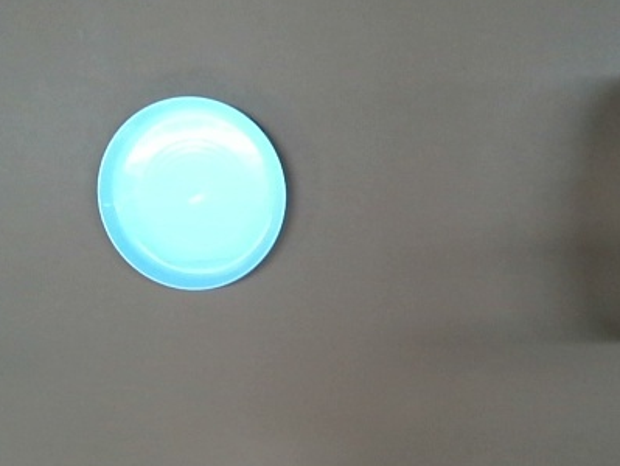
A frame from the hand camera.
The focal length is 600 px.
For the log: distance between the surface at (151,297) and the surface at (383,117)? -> about 295 millimetres
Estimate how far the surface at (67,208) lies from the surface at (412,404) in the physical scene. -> about 407 millimetres
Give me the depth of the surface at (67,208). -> about 619 millimetres
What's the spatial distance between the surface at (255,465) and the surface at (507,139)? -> about 423 millimetres
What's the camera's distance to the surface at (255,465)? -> about 631 millimetres
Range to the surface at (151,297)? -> about 621 millimetres
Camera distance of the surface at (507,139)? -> about 583 millimetres
